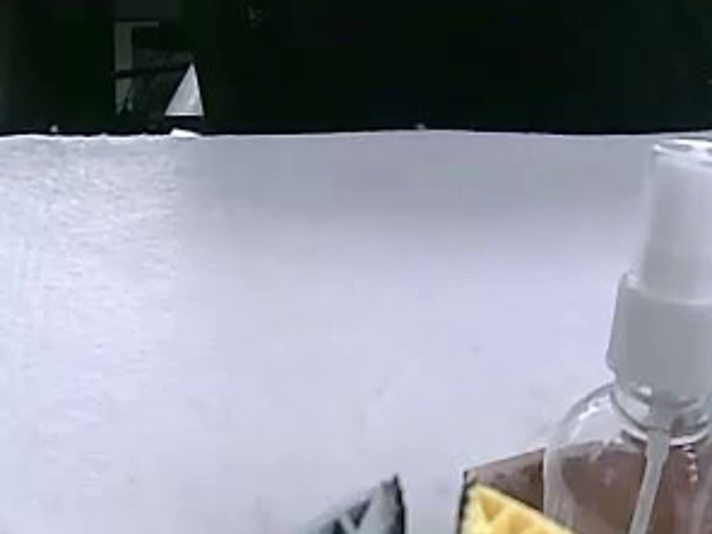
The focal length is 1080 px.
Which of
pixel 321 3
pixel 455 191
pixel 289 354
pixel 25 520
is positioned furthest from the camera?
pixel 321 3

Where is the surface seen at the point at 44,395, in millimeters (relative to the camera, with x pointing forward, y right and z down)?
(379, -103, 43)

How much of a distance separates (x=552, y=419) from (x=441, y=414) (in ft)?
0.123

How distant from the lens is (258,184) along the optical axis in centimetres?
48.6

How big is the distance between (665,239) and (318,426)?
19.7 centimetres

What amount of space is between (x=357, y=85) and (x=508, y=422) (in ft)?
1.076

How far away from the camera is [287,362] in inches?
15.29

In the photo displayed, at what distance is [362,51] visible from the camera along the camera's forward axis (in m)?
0.623

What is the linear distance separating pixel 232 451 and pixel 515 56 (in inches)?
13.28

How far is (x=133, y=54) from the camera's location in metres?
1.818

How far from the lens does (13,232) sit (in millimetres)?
459

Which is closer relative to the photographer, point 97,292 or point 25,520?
point 25,520

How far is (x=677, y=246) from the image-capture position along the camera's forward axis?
18.3cm

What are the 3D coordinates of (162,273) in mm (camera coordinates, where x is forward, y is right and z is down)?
(435, -75, 2)

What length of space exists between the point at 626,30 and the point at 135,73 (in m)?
1.309

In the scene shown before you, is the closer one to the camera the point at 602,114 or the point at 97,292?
the point at 97,292

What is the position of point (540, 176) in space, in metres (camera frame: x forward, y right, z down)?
(0.487, 0.083, -0.041)

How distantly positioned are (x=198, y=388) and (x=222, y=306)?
1.80 inches

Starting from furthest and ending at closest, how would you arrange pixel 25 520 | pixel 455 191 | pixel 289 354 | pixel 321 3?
1. pixel 321 3
2. pixel 455 191
3. pixel 289 354
4. pixel 25 520

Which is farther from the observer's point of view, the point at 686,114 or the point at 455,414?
the point at 686,114

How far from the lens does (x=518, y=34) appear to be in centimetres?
59.8

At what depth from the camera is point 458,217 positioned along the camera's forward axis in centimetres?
46.1

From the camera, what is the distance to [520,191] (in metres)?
0.478
